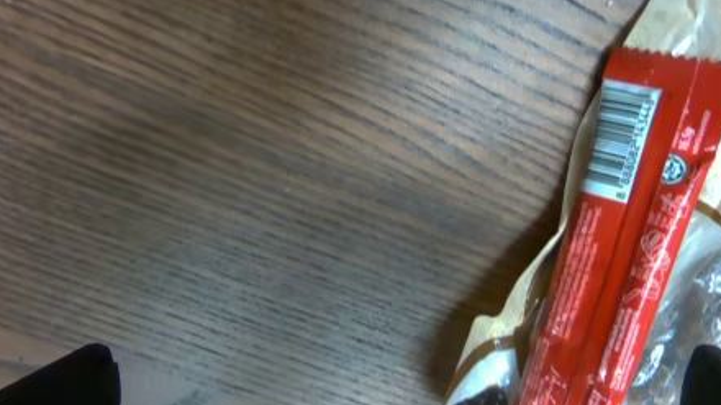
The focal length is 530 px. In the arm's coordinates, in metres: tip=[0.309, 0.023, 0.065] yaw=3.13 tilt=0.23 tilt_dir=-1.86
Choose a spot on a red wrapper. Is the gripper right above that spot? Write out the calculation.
Red wrapper: pixel (671, 94)
Spot straight below the gripper: (376, 238)
Gap right in the image: about 0.079 m
Gap up in the image: about 0.046 m
Image right, in the arm's axes = (cos(yaw), sin(yaw)) = (cos(3.13), sin(3.13)) = (-1.000, 0.012)
Image up, in the arm's axes = (-sin(yaw), cos(yaw)) = (-0.012, -1.000)
Move = gap right * image right + gap up * image up = 0.079 * (-1.000, 0.012) + 0.046 * (-0.012, -1.000) = (-0.080, -0.045) m
New position = tip + move = (0.309, 0.023) + (-0.080, -0.045) = (0.229, -0.022) m
Distance to move = sqrt((-0.080)^2 + (-0.045)^2) = 0.092 m
Lined up (within 0.02 m)? 0.092 >= 0.02, so no
